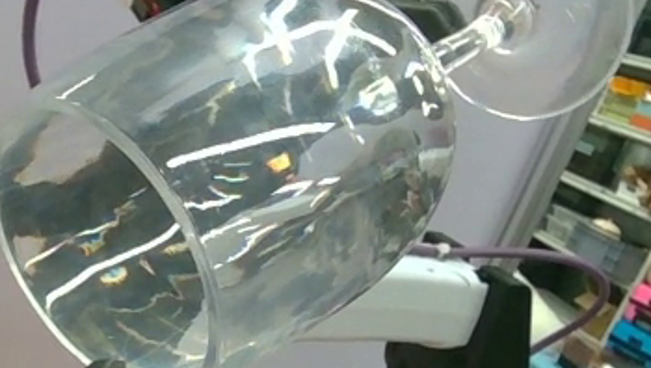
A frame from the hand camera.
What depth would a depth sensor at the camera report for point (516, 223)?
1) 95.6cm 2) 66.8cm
1
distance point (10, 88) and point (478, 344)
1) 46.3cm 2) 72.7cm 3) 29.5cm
1
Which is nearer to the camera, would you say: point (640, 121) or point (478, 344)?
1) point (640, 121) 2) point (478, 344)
2
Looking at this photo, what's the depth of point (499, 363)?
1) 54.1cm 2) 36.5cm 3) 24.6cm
1
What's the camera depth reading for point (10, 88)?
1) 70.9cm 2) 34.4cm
1
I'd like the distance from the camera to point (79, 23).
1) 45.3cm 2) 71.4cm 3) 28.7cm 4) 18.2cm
2
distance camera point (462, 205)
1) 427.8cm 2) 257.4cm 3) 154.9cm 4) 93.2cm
4
